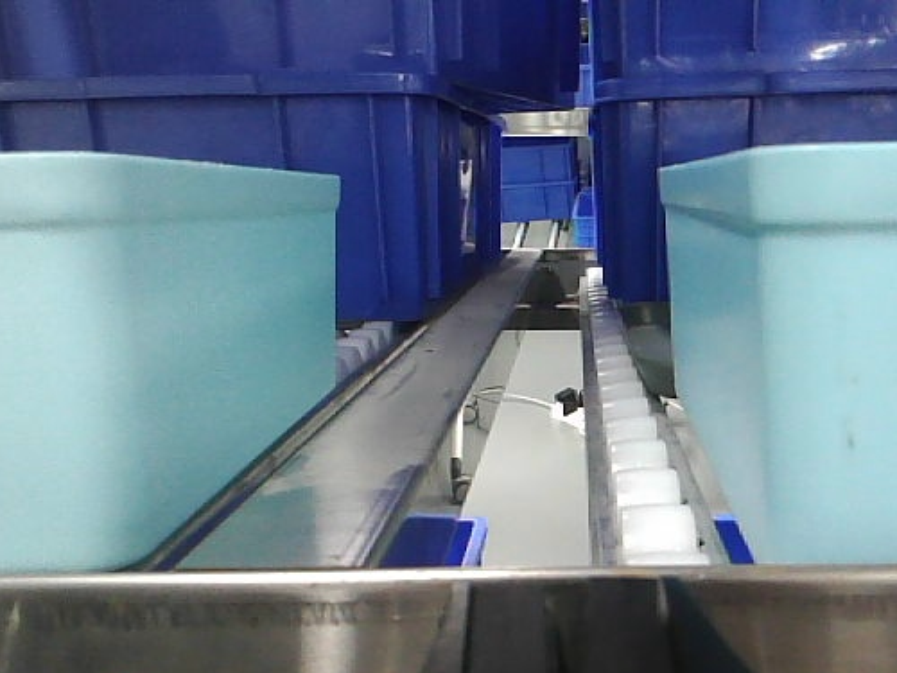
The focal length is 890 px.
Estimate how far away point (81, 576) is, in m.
0.208
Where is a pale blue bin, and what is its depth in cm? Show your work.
Location: (158, 322)
Opposite edges: (162, 160), (162, 539)
Span in the image = 539 - 160 = 379 px
Real span: about 10.6 cm
Distance = focal length * real span / span in the image = 890 * 10.6 / 379 = 24.9 cm
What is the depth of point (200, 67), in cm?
60.9
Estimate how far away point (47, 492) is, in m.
0.236
